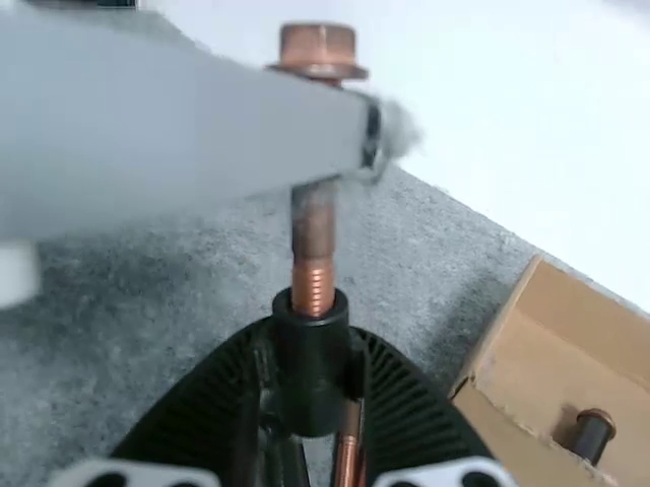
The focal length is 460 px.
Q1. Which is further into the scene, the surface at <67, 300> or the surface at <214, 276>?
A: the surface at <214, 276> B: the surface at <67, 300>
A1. A

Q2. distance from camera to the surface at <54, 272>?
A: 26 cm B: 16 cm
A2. A

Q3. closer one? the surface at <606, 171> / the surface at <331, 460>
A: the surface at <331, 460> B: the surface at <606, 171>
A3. A

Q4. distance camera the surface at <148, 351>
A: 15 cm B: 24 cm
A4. B

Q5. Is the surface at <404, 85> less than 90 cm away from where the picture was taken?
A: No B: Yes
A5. B

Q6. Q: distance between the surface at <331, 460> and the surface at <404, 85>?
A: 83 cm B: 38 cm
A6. B

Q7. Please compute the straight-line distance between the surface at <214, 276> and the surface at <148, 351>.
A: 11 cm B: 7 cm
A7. B

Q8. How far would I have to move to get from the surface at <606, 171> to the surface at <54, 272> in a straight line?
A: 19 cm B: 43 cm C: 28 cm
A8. B

